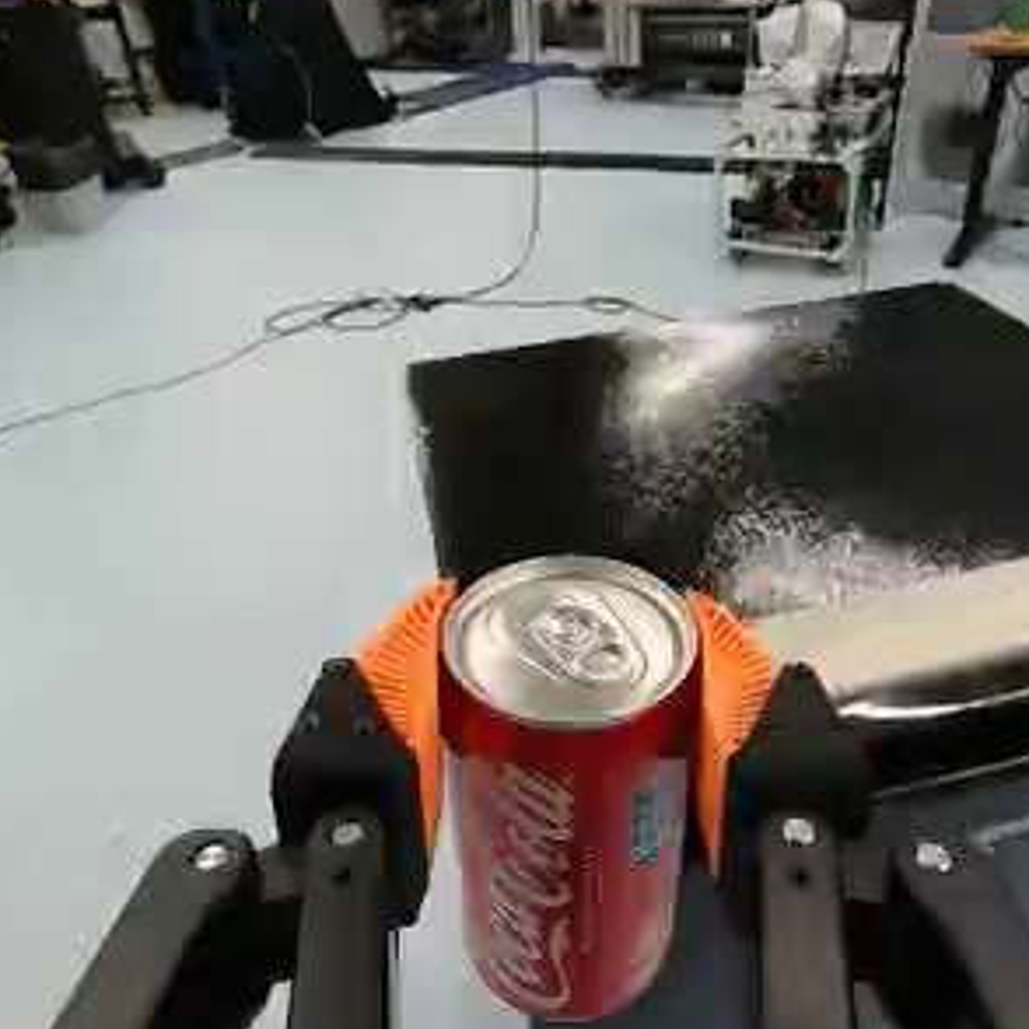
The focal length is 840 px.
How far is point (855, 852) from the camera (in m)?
0.130
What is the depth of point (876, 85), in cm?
296.5
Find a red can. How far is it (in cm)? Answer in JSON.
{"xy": [572, 649], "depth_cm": 17.1}
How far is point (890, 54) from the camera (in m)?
2.869
